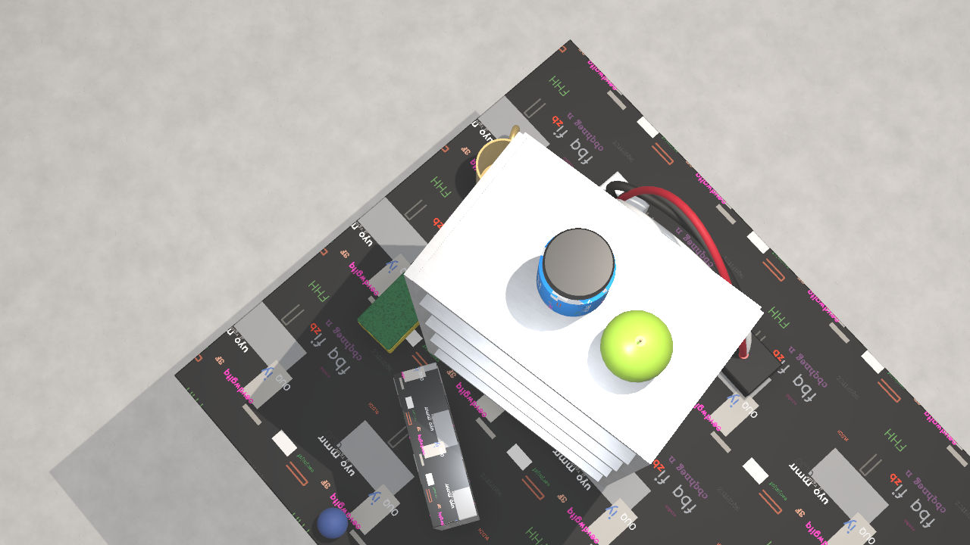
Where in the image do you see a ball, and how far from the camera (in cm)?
[332,523], 180.7 cm

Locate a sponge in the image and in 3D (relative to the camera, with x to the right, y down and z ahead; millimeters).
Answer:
(391,316), at (-134, 62, 1872)

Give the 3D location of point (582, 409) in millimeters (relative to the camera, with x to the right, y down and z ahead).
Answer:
(99, 139, 1327)

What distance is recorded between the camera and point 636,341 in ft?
4.179

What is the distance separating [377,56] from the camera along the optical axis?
2.883 meters

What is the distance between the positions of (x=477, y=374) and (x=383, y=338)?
185mm

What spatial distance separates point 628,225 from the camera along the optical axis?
1366 millimetres

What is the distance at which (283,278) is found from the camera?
278.3 cm

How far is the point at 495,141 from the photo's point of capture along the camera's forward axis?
72.73 inches

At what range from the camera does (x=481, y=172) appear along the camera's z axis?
1.940 metres

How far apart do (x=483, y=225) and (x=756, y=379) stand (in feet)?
2.144

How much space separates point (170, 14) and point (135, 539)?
44.98 inches

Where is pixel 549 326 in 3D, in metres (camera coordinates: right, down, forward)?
(0.066, 0.056, 1.345)

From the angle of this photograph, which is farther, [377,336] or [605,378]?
[377,336]

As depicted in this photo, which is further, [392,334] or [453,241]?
[392,334]

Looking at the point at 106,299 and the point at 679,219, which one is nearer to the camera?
the point at 679,219

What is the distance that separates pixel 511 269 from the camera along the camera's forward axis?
1.357 metres

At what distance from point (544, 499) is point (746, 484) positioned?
0.941 feet

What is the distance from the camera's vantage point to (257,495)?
8.827ft
